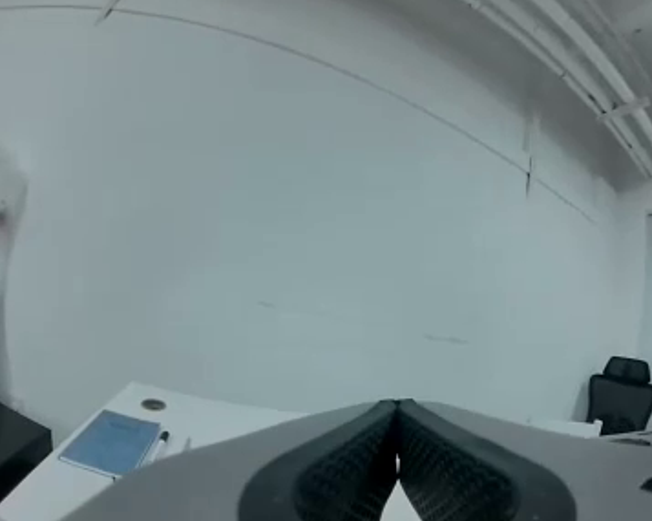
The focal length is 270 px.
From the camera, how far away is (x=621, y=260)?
1.515 meters

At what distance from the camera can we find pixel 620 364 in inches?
46.55

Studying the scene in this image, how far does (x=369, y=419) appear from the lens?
0.092m

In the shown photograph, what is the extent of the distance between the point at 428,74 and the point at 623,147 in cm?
161.7

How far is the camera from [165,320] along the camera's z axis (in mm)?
977

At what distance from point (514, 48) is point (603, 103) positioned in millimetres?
779

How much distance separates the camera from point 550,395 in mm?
1327

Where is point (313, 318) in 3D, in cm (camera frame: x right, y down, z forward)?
(-5.3, 22.8, 108.0)

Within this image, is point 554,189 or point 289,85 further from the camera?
point 554,189

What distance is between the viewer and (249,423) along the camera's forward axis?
2.369 feet

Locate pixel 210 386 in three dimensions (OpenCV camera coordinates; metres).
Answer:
(-0.446, 0.465, 0.989)

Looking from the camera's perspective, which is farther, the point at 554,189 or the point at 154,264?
the point at 554,189

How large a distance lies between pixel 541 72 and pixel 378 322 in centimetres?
225.6

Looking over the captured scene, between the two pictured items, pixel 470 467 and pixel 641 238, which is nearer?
pixel 470 467

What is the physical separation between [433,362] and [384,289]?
0.436 meters

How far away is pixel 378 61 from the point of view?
3.879 feet

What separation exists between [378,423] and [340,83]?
1359 mm

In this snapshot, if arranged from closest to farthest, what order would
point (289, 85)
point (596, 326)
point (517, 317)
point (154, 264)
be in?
point (154, 264)
point (289, 85)
point (517, 317)
point (596, 326)

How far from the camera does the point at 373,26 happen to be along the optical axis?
3.905ft

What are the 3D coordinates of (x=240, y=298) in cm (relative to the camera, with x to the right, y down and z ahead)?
(-32.0, 14.0, 103.4)

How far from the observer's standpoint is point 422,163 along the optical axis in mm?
1201

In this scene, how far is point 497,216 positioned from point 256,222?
1199 mm

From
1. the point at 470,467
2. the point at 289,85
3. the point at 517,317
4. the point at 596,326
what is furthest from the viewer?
the point at 596,326
